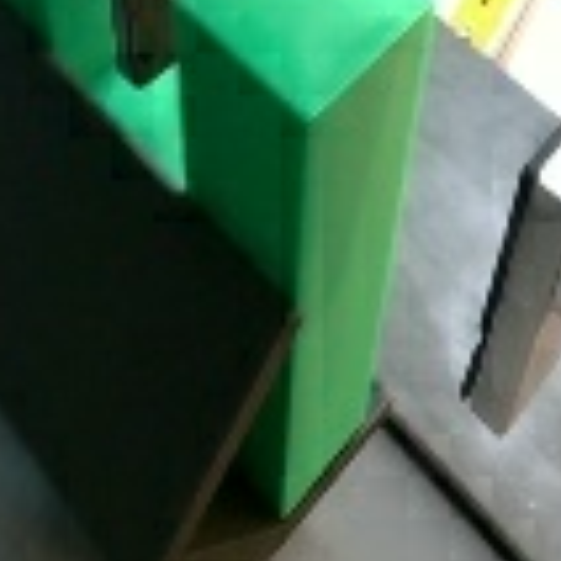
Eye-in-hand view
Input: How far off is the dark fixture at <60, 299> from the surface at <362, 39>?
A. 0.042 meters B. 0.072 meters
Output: B.
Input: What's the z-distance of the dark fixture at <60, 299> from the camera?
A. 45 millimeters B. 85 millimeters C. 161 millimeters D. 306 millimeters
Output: C.
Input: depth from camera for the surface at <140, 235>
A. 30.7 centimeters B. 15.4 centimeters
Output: B.
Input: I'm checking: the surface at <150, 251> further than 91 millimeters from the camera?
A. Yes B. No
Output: A.
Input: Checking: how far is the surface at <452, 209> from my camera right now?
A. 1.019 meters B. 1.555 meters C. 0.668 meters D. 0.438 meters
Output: D.
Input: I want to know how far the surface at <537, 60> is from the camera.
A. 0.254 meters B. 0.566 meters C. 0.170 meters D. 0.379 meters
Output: B.
